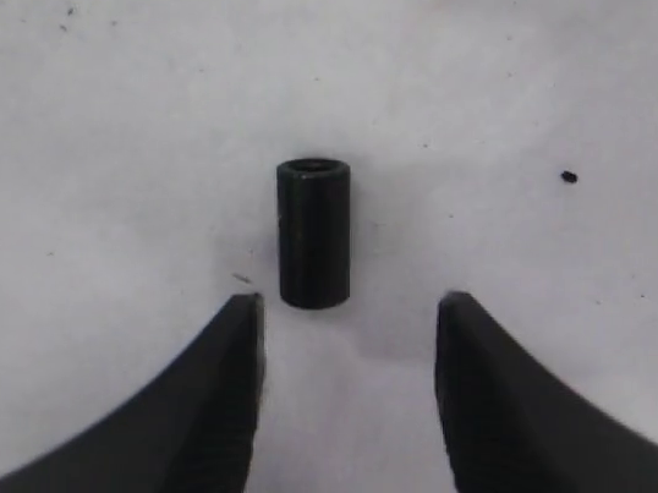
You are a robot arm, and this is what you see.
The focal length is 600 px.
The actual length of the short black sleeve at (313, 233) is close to 3.8 centimetres.
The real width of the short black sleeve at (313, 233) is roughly 1.8 centimetres.
